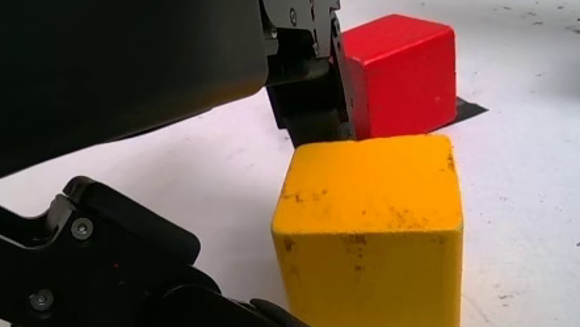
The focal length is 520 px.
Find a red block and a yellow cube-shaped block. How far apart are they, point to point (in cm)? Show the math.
Red block: at (402, 58), depth: about 21.5 cm
Yellow cube-shaped block: at (368, 222), depth: about 12.4 cm
Gap across the image: about 7.7 cm
Depth gap = 21.5 - 12.4 = 9.1 cm
Total distance = sqrt(gap across the image^2 + depth gap^2) = sqrt(7.7^2 + 9.1^2) = 11.9 cm
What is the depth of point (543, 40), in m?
0.292
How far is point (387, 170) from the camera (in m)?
0.139
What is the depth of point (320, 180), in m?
0.142
